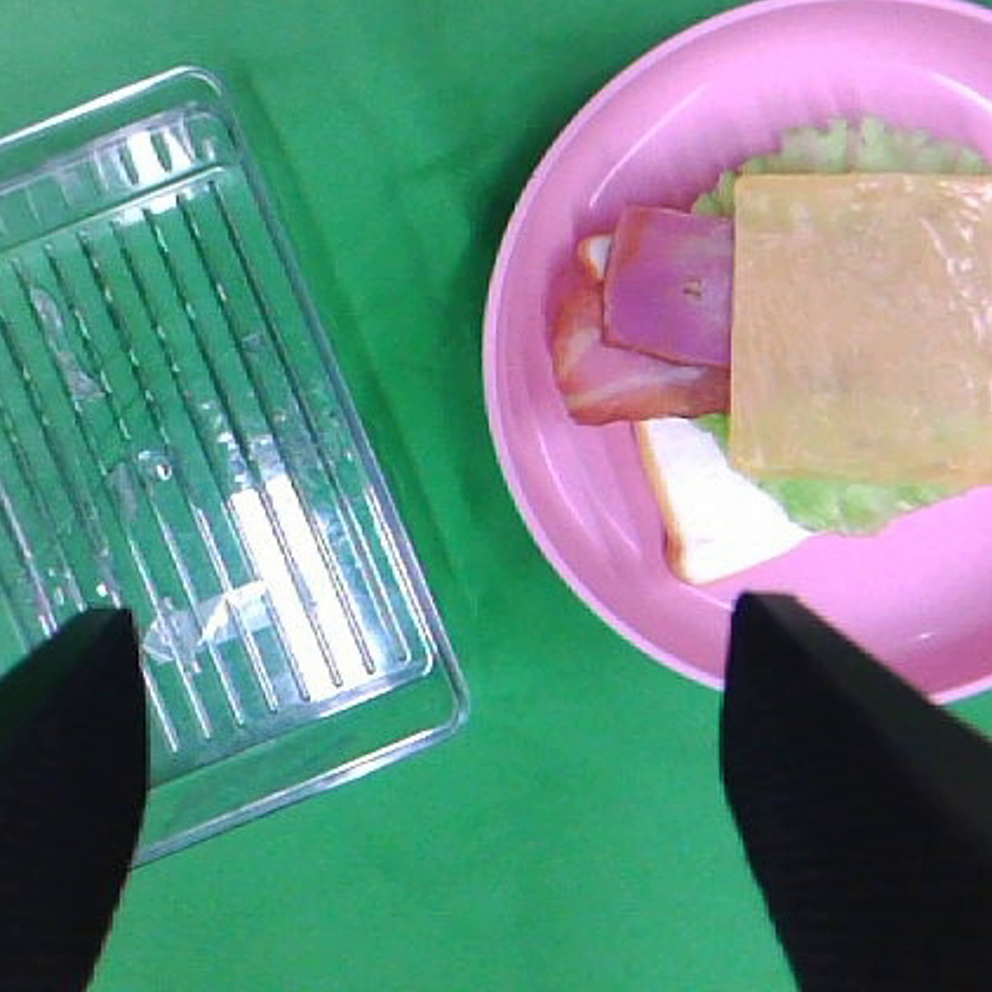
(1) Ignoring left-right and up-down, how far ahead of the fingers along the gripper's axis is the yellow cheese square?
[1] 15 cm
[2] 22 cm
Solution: 2
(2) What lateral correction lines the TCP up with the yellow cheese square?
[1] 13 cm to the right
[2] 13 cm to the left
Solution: 1
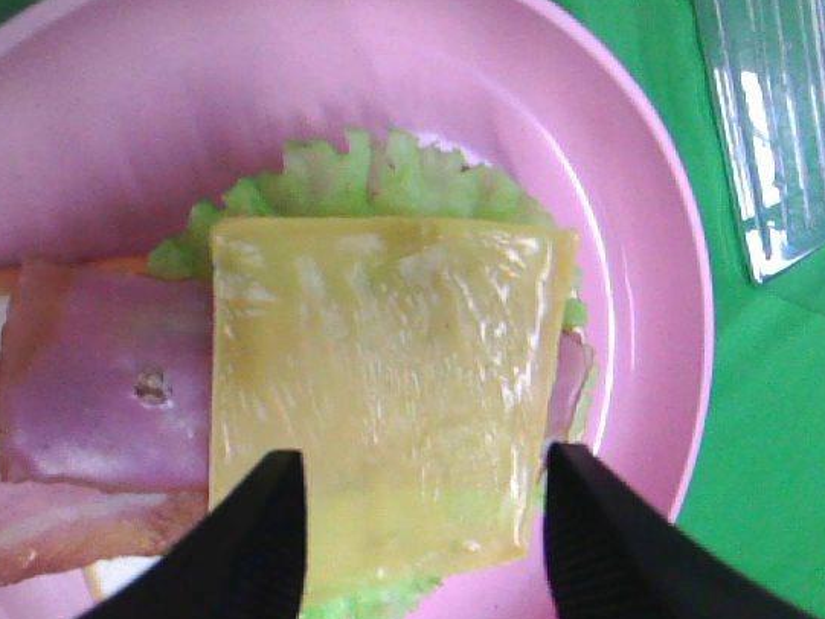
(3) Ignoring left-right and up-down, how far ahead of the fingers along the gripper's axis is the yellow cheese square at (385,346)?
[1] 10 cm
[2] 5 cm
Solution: 2
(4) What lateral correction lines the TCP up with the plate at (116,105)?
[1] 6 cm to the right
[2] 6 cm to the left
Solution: 2
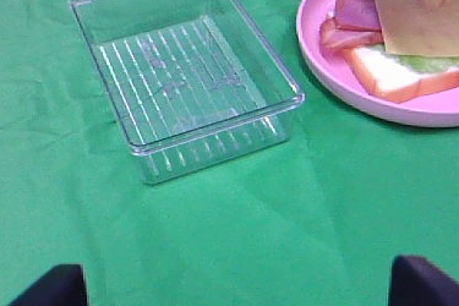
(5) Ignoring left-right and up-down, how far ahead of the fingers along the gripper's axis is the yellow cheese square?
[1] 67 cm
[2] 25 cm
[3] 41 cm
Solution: 3
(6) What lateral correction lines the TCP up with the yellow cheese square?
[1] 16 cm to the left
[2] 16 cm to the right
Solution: 2
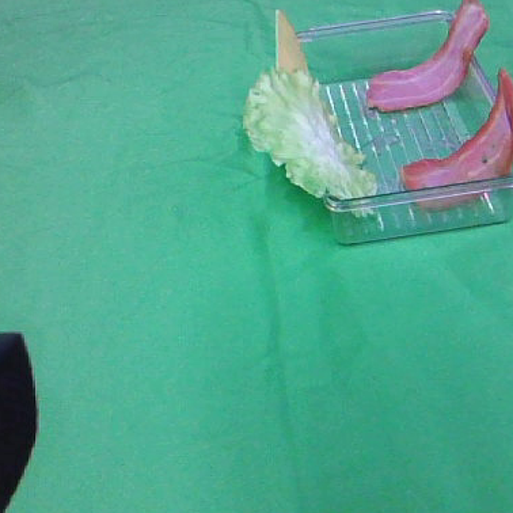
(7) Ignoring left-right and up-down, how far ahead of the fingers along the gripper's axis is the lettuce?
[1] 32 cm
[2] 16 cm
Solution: 1
